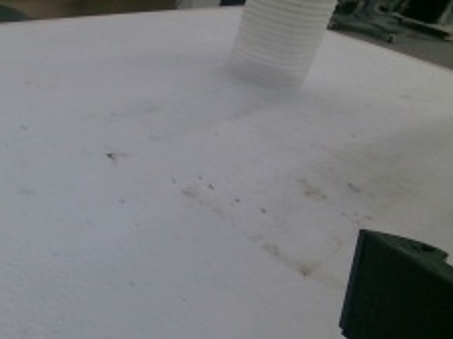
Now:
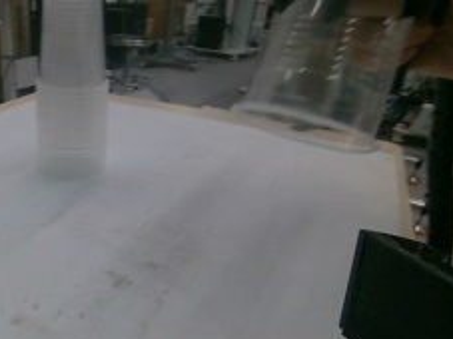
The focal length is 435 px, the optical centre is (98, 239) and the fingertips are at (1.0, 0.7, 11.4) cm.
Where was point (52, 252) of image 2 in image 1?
[235, 144]
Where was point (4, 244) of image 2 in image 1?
[182, 123]
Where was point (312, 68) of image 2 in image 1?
out of view
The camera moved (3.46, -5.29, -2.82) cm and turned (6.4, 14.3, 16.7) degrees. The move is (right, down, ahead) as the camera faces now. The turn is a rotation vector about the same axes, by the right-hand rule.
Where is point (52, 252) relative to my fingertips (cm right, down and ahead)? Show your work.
Same point in image 1: (235, 144)
Lens distortion: small
Without the rotation = (235, 144) rotated by (-6.4, -14.3, -16.7) degrees = (98, 178)
Disparity in y = 178 - 252 = -74 px
Pixels from centre = 178 - 239 = -61 px
Depth = (focal length * move down - pixels from centre * move ahead) / disparity = (435 * (-5.29) - (-61) * (-2.82)) / (-74) = (-2301.15 - 172.02) / (-74) = -2473.17 / (-74) = 33.4 cm
Right of the camera = (x - centre x) * depth / focal length = (52 - 98) * 33.4 / 435 = -3.5 cm
Down from the camera = (y - centre y) * depth / focal length = (252 - 239) * 33.4 / 435 = 1.0 cm
From the fingertips = (right, down, depth) - fingertips = (-3.5, 1.0, 33.4) - (1.0, 0.7, 11.4) = (-4.5, 0.3, 22.0) cm
Between the fingers? no
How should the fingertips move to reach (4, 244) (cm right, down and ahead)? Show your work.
Same point in image 1: (182, 123)
Lens distortion: small
Without the rotation = (182, 123) rotated by (-6.4, -14.3, -16.7) degrees = (44, 171)
Disparity in y = 171 - 244 = -73 px
Pixels from centre = 171 - 239 = -68 px
Depth = (focal length * move down - pixels from centre * move ahead) / disparity = (435 * (-5.29) - (-68) * (-2.82)) / (-73) = (-2301.15 - 191.76) / (-73) = -2492.91 / (-73) = 34.1 cm
Right of the camera = (x - centre x) * depth / focal length = (4 - 98) * 34.1 / 435 = -7.4 cm
Down from the camera = (y - centre y) * depth / focal length = (244 - 239) * 34.1 / 435 = 0.4 cm
From the fingertips = (right, down, depth) - fingertips = (-7.4, 0.4, 34.1) - (1.0, 0.7, 11.4) = (-8.4, -0.3, 22.7) cm
Between the fingers? no
